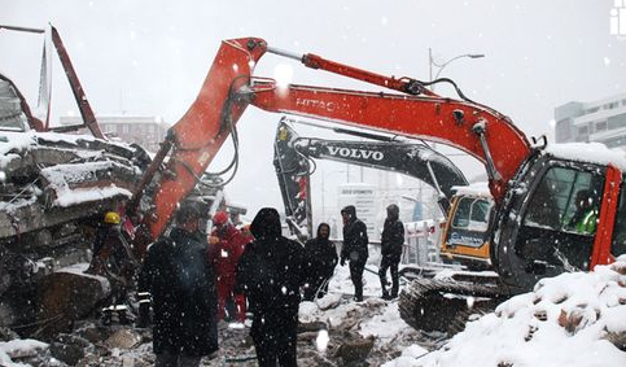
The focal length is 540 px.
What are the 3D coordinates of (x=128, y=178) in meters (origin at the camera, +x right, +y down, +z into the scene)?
(-2.81, -0.08, 8.23)

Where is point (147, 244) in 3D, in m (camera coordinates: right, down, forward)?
(-2.14, 0.79, 6.94)

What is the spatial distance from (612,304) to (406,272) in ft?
28.6

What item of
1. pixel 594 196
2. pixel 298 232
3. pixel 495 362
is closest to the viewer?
pixel 495 362

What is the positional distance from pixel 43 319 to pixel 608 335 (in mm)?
5916

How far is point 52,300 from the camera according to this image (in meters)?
6.44

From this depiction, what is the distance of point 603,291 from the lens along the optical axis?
12.8ft

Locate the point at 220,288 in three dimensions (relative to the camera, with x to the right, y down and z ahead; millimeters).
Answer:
(-1412, 1610, 8238)

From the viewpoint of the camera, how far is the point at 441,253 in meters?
13.0

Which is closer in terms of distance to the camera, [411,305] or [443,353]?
[443,353]

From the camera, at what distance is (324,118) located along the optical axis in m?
6.75

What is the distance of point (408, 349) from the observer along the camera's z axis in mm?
5441

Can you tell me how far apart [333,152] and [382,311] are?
11.2ft

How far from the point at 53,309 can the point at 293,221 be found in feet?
15.6

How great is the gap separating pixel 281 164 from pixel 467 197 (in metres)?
4.97

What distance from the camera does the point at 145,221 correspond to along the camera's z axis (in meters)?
6.80

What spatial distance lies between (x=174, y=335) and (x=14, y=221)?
2.92 meters

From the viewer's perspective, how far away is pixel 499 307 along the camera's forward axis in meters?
4.65

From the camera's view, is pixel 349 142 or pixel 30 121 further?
pixel 349 142

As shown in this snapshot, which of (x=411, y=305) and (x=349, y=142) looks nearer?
(x=411, y=305)

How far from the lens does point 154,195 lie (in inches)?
266

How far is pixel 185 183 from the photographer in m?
6.59

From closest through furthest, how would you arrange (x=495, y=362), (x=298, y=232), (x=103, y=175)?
1. (x=495, y=362)
2. (x=103, y=175)
3. (x=298, y=232)
